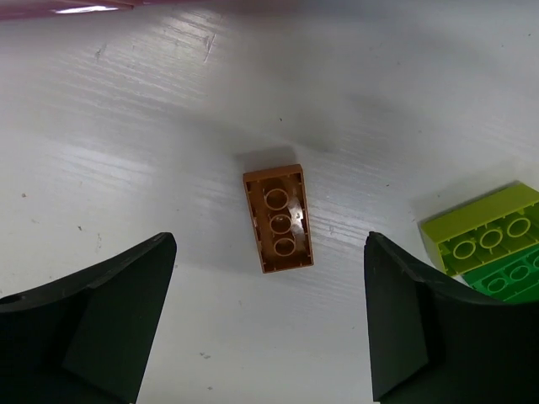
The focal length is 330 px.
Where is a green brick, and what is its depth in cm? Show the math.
Location: (493, 227)
Edges: (474, 201), (498, 259)
Apparent size = √((498 - 474)² + (259 - 201)²) = 63 px
Real size ≈ 3.8 cm
Depth = focal length × real size / apparent size = 330 × 3.8 / 63 = 19.9 cm
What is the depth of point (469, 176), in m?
0.194
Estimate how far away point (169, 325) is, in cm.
23.3
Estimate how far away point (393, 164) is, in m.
0.187
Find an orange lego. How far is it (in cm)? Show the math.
Location: (274, 189)
Edges: (252, 223), (307, 214)
Apparent size = √((307 - 252)² + (223 - 214)²) = 56 px
Real size ≈ 3.2 cm
Depth = focal length × real size / apparent size = 330 × 3.2 / 56 = 18.9 cm
